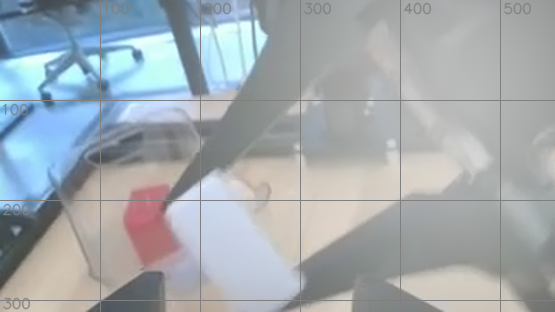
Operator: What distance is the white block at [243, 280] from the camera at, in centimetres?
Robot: I'd say 14.4 centimetres.
